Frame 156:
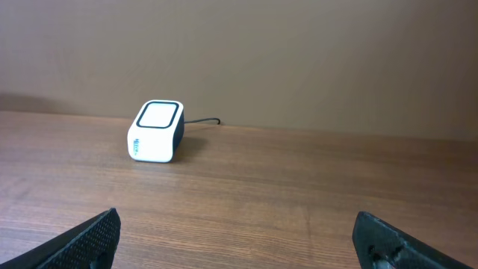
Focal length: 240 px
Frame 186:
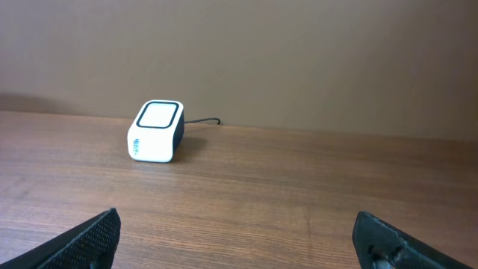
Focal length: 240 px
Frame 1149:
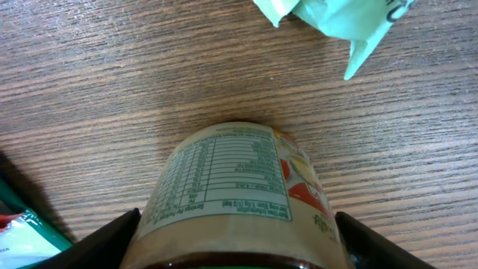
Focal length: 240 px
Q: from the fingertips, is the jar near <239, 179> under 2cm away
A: No.
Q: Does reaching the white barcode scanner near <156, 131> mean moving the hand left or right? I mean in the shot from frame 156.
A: Left.
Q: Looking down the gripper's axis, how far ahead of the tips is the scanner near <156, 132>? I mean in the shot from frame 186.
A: 33.8cm.
